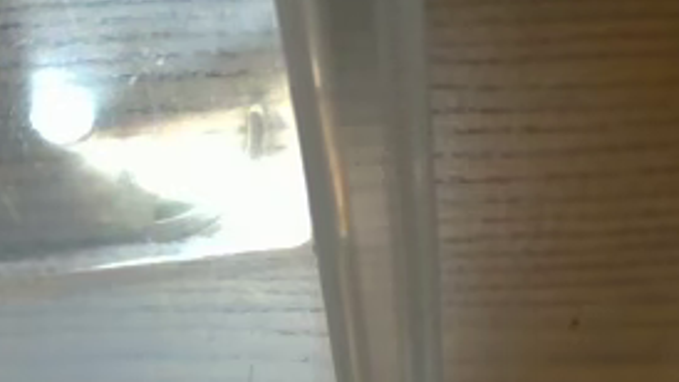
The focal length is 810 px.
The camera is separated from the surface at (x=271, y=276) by 18 centimetres.
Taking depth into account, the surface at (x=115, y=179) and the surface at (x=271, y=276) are 4 centimetres apart.
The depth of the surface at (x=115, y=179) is 17 centimetres.
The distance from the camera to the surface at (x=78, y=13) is 15 centimetres.
